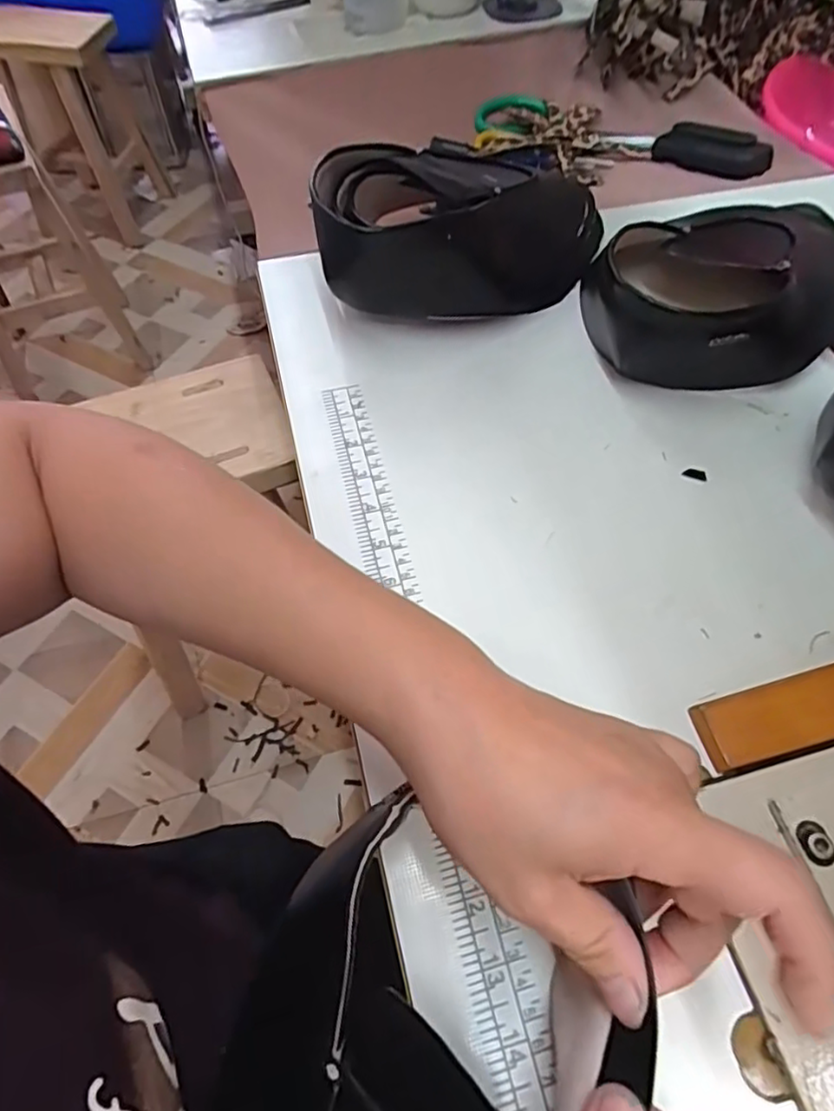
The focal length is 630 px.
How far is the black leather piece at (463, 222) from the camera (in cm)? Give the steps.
Edge pixels: (316, 237), (601, 222)
Actual span ≈ 19.9 cm
Span in pixels = √((601 − 316)² + (237 − 222)²) = 285 px
Depth = focal length × actual span / span in pixels = 630 × 19.9 / 285 = 44.0 cm
